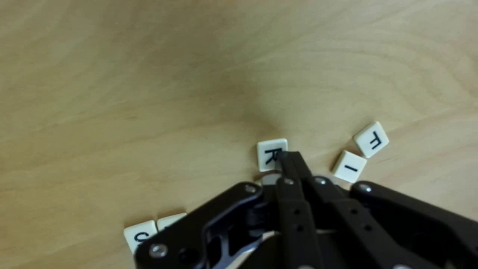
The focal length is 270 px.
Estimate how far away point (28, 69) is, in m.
0.131
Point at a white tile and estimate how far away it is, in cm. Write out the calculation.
Pixel: (371, 139)
Opposite edges: (359, 148), (384, 130)
Apparent size = √((384 − 359)² + (148 − 130)²) = 31 px
Physical size ≈ 2.0 cm
Depth = focal length × physical size / apparent size = 270 × 2.0 / 31 = 17.4 cm
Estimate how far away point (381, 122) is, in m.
0.182
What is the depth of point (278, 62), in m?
0.155
